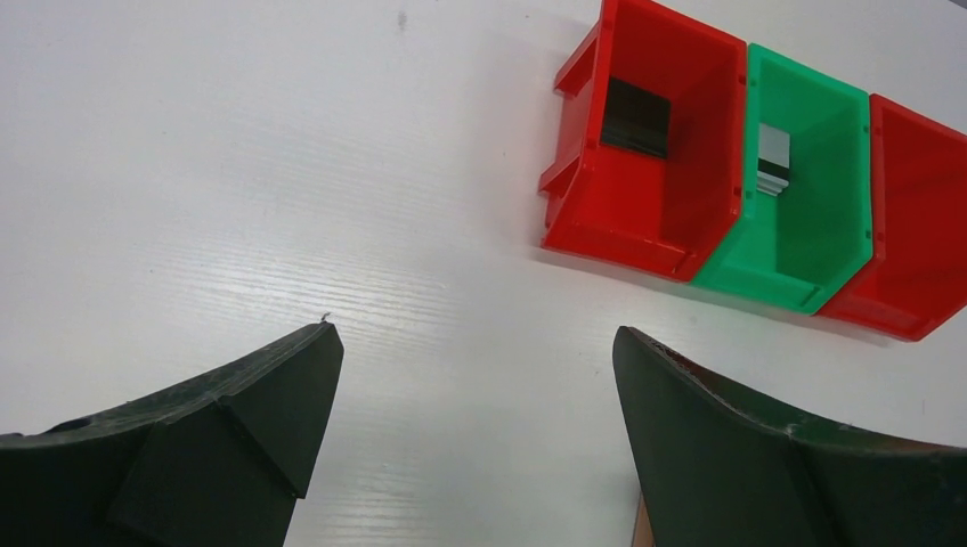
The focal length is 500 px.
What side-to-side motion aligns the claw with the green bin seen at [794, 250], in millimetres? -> Close to 262 mm to the right.
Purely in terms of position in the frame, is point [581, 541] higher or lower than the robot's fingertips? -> Point [581, 541] is lower in the frame.
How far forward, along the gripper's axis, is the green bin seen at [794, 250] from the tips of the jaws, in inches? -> Around 8 in forward.
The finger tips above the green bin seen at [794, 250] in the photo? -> No.
